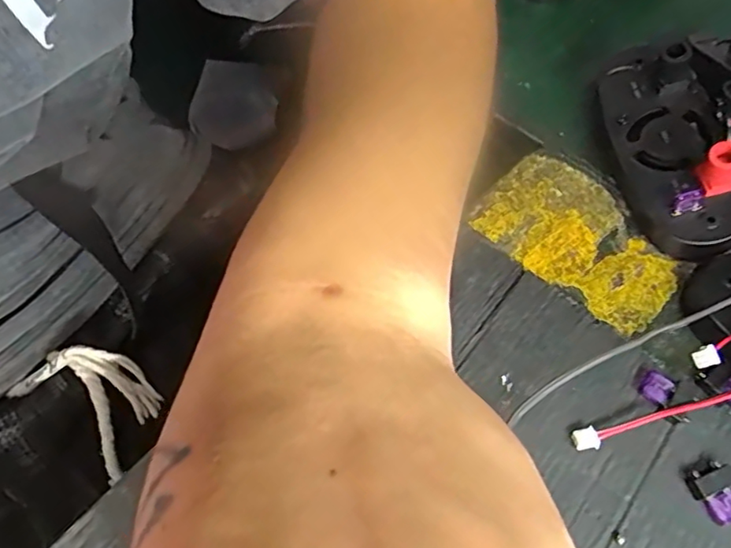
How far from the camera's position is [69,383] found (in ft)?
0.961

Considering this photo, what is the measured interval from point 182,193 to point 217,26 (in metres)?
1.244

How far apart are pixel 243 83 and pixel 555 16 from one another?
1.097m

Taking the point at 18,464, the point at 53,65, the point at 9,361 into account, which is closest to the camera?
the point at 53,65

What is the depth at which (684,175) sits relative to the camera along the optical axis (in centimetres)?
25.6

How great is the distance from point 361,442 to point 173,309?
0.866 feet

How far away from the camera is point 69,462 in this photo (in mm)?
293

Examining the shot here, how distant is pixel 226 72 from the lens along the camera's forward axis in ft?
4.434

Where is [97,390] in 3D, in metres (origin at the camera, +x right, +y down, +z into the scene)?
(-0.136, 0.059, 0.294)

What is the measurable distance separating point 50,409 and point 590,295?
0.872 feet

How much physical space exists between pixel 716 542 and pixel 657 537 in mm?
21

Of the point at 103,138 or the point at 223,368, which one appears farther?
the point at 103,138

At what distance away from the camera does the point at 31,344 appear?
316 mm

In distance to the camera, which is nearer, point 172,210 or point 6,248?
point 6,248

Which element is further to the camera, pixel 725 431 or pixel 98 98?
pixel 98 98

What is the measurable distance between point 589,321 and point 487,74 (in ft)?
0.369

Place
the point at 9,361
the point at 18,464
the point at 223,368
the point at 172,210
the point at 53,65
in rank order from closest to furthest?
the point at 223,368 < the point at 53,65 < the point at 18,464 < the point at 9,361 < the point at 172,210

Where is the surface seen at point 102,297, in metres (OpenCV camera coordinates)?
(-0.150, 0.013, 0.331)

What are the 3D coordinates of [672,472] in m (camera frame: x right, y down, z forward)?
(0.117, 0.076, 0.212)

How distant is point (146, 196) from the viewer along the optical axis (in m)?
0.349

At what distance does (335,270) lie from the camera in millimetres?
128

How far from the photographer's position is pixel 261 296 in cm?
12.4

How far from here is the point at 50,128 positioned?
0.306 meters
